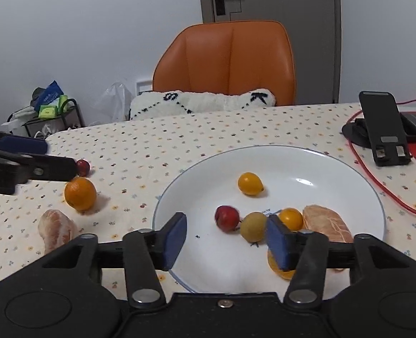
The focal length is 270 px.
Query: depth check: the red fruit seen at (227,217) beyond the peeled segment seen at (326,223)?
[1] Yes
[2] No
Result: [1] Yes
Query: Is the yellow citrus seen at (250,183) further away from the camera than the kiwi seen at (253,226)?
[1] No
[2] Yes
Result: [2] Yes
Query: is point (88,84) more distant from the lens than point (391,224)
[1] Yes
[2] No
Result: [1] Yes
